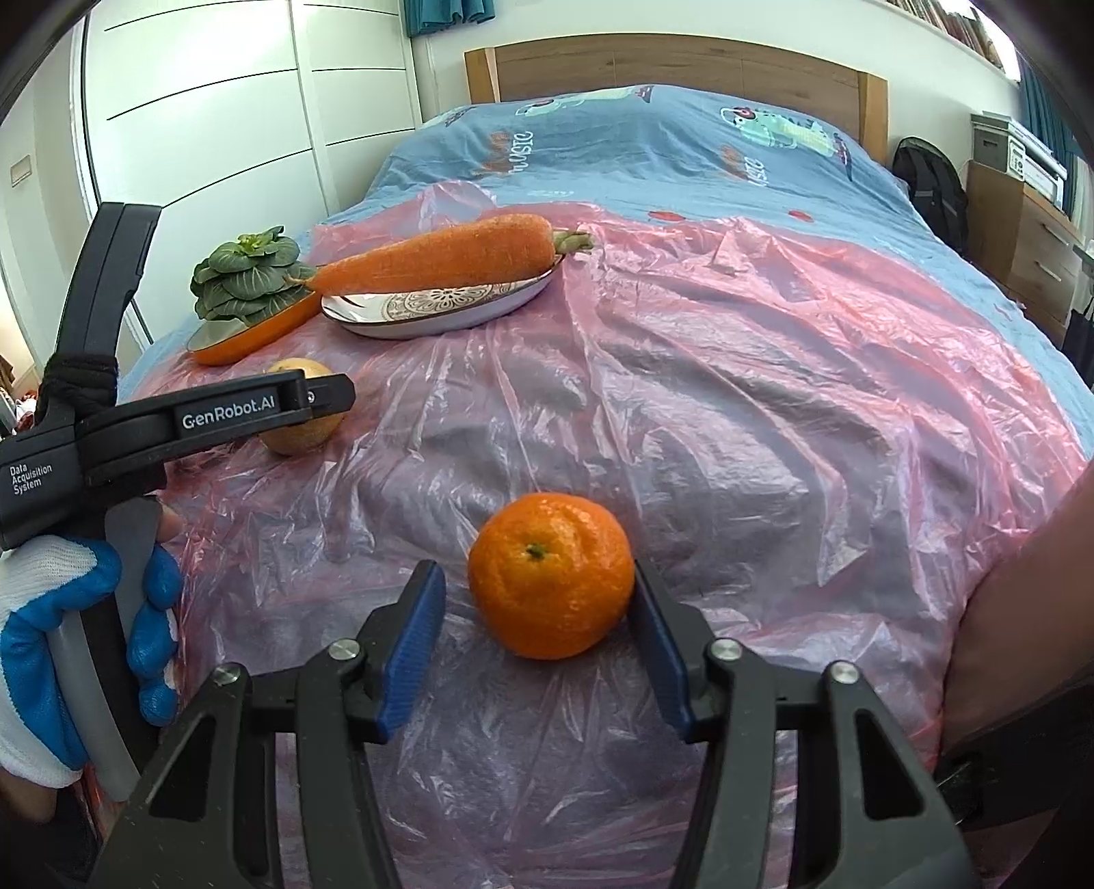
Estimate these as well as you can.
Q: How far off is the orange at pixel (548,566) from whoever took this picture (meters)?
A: 0.095
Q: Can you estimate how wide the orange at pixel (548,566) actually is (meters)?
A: 0.041
